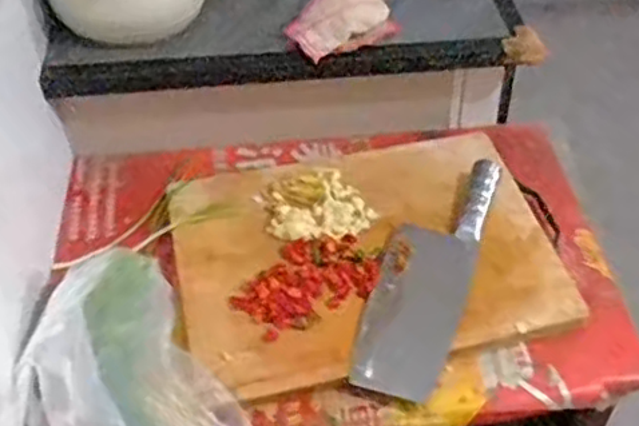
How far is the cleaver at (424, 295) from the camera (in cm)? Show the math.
Edges: (479, 160), (393, 398)
Actual span ≈ 26.8 cm
Span in pixels = √((479 − 393)² + (398 − 160)²) = 253 px
Focal length ≈ 770 px
Depth = focal length × actual span / span in pixels = 770 × 26.8 / 253 = 81.6 cm
